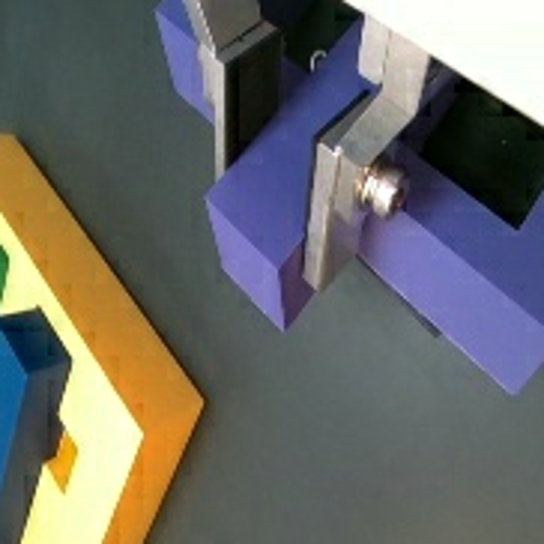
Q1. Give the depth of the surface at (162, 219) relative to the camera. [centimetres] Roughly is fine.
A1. 29cm

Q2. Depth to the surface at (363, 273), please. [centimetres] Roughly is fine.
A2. 22cm

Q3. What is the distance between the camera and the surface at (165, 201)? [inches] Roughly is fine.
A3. 11in

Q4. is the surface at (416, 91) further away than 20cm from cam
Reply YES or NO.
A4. NO

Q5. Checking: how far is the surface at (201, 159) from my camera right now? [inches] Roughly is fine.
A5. 11in

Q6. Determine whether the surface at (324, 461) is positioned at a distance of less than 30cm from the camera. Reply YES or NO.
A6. YES

